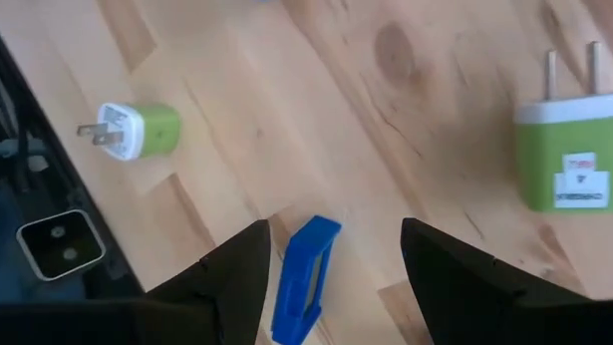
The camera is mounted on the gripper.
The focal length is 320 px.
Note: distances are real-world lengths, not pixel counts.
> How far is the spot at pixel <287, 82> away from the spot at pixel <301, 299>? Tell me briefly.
Around 0.111 m, point to point.
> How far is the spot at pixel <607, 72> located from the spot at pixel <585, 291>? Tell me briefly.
About 0.092 m, straight-line.
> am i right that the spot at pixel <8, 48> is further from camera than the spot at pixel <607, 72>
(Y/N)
Y
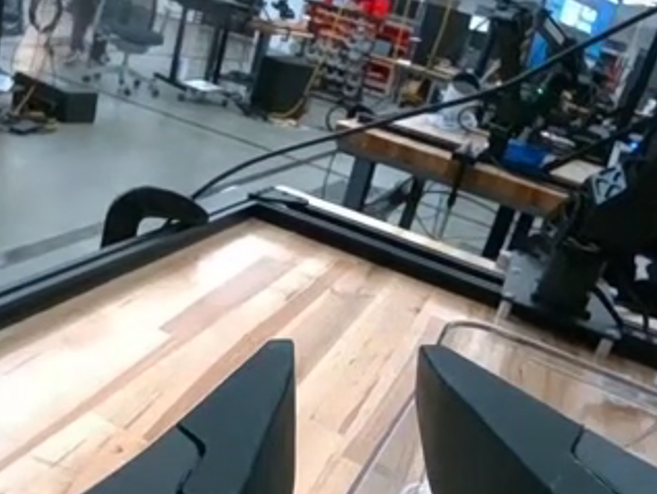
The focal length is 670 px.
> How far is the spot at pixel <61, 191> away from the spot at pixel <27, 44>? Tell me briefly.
Around 1.501 m, point to point.
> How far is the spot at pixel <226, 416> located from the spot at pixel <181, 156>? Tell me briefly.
About 4.560 m, straight-line.
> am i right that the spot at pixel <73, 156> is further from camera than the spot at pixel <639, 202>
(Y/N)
Y
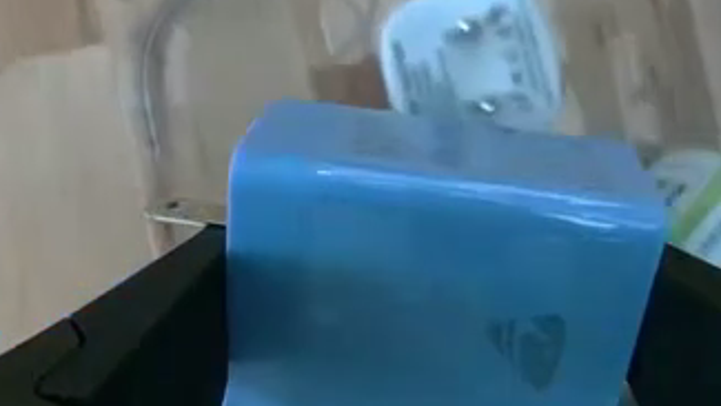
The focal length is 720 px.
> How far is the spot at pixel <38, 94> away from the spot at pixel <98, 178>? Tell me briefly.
Around 0.025 m, point to point.
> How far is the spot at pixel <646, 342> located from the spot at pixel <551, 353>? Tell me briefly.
About 0.012 m, straight-line.
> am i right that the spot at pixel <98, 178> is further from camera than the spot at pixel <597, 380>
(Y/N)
Y
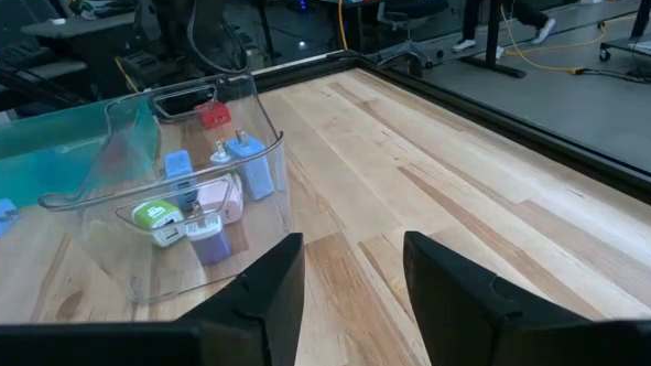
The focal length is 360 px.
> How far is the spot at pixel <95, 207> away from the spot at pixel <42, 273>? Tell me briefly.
Around 0.176 m, point to point.
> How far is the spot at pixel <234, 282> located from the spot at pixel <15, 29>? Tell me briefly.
About 3.359 m, straight-line.
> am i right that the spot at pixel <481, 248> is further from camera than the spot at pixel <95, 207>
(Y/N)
Y
